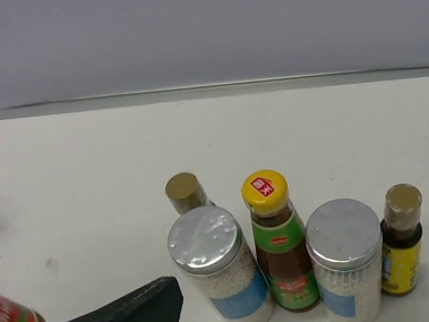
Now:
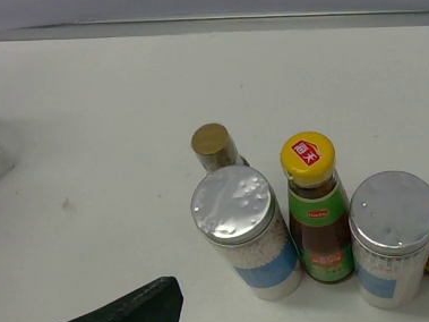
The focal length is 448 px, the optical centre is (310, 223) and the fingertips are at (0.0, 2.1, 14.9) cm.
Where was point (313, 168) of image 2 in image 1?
[269, 199]
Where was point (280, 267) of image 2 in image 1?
[251, 296]
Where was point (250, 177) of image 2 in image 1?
[218, 215]
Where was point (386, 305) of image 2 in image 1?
out of view
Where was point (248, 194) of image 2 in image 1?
[217, 229]
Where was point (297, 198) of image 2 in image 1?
[259, 228]
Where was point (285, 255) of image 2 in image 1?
[255, 285]
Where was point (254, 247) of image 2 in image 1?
[225, 277]
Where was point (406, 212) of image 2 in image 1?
[354, 231]
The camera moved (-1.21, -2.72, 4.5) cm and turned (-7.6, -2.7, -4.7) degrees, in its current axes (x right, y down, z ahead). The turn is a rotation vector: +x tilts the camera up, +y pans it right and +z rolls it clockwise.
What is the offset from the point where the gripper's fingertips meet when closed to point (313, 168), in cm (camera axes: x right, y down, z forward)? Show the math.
Match in image 1: (269, 199)
Lens distortion: small
Without the rotation = (269, 199) rotated by (7.6, 2.7, 4.7) degrees = (294, 136)
Parallax in y = 136 - 168 = -32 px
Pixels from centre = 136 - 223 = -87 px
Depth = (focal length * move down - pixels from centre * move ahead) / parallax = (448 * (-2.72) - (-87) * 4.5) / (-32) = (-1218.56 - (-391.5)) / (-32) = -827.06 / (-32) = 25.8 cm
Right of the camera = (x - centre x) * depth / focal length = (313 - 310) * 25.8 / 448 = 0.2 cm
Down from the camera = (y - centre y) * depth / focal length = (168 - 223) * 25.8 / 448 = -3.2 cm
From the fingertips = (right, down, depth) - fingertips = (0.2, -3.2, 25.8) - (0.0, 2.1, 14.9) = (0.2, -5.3, 10.9) cm
Is that point where the fingertips would close? no
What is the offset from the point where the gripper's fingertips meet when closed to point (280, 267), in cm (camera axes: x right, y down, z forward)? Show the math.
Match in image 1: (251, 296)
Lens distortion: small
Without the rotation = (251, 296) rotated by (7.6, 2.7, 4.7) degrees = (270, 232)
Parallax in y = 232 - 267 = -35 px
Pixels from centre = 232 - 223 = 9 px
Depth = (focal length * move down - pixels from centre * move ahead) / parallax = (448 * (-2.72) - 9 * 4.5) / (-35) = (-1218.56 - 40.5) / (-35) = -1259.06 / (-35) = 36.0 cm
Right of the camera = (x - centre x) * depth / focal length = (280 - 310) * 36.0 / 448 = -2.4 cm
Down from the camera = (y - centre y) * depth / focal length = (267 - 223) * 36.0 / 448 = 3.5 cm
From the fingertips = (right, down, depth) - fingertips = (-2.4, 3.5, 36.0) - (0.0, 2.1, 14.9) = (-2.4, 1.4, 21.1) cm
Is that point where the fingertips would close? no
